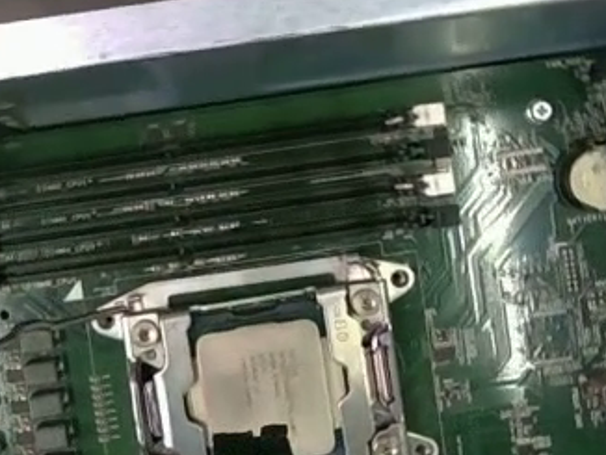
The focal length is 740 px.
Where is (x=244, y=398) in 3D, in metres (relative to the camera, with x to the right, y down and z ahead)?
(-0.018, 0.052, 0.230)

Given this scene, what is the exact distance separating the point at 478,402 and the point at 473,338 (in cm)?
2.0

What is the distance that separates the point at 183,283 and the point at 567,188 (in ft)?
0.407

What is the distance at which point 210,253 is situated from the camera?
23.1cm

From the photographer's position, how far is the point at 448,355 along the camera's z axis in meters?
0.245

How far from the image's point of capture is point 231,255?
0.235 m

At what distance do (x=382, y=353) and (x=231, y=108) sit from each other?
0.090m

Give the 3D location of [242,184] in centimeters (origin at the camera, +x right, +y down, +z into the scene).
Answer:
(-1.9, -1.4, 23.3)

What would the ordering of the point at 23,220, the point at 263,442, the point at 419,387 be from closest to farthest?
the point at 263,442 < the point at 23,220 < the point at 419,387

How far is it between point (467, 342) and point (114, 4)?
0.190 meters

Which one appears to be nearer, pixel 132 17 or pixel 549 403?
pixel 132 17

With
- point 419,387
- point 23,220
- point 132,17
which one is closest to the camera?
point 132,17

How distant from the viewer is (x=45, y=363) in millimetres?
224

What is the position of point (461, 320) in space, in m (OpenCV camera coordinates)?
(0.050, 0.029, 0.245)

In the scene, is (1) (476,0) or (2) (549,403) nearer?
(1) (476,0)

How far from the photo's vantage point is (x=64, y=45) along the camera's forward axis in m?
0.082

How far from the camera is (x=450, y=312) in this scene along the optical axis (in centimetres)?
24.4

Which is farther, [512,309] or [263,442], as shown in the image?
[512,309]

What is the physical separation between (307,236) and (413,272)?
3.6 cm

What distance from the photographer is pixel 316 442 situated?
233mm

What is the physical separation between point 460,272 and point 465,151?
0.126ft

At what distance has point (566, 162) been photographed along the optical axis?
24.4cm

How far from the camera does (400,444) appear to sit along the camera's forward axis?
0.240 meters
